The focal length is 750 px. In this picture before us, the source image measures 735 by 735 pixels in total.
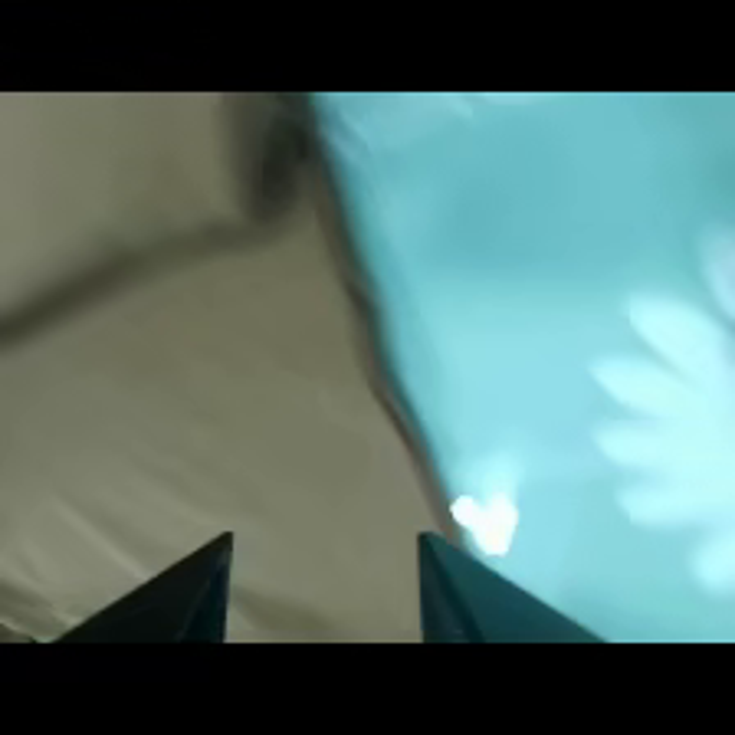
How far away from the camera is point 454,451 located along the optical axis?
255 millimetres

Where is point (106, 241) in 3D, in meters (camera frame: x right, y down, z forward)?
(-0.088, -0.070, 0.313)

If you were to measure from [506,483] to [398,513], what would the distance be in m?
0.052

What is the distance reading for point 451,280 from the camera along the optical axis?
0.223 metres

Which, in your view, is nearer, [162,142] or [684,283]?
[684,283]

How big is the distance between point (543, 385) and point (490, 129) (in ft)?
0.243

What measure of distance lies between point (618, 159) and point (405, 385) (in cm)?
9.9

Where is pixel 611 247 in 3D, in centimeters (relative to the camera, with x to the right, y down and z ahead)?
(7.4, -4.1, 19.0)

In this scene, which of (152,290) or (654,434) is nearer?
(654,434)

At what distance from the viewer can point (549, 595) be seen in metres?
0.263

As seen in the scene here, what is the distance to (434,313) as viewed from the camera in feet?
0.761

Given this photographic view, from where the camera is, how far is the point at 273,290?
269mm

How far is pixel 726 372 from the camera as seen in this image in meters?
0.188

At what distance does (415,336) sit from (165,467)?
176mm

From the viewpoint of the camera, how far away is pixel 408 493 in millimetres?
279

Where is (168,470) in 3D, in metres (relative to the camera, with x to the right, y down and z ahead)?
(-0.074, 0.031, 0.370)

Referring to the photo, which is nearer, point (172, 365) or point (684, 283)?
point (684, 283)

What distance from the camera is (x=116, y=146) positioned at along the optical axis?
11.13 inches

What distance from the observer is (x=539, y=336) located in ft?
0.702

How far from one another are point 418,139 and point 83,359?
21.8cm

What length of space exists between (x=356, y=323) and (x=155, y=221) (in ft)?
0.308
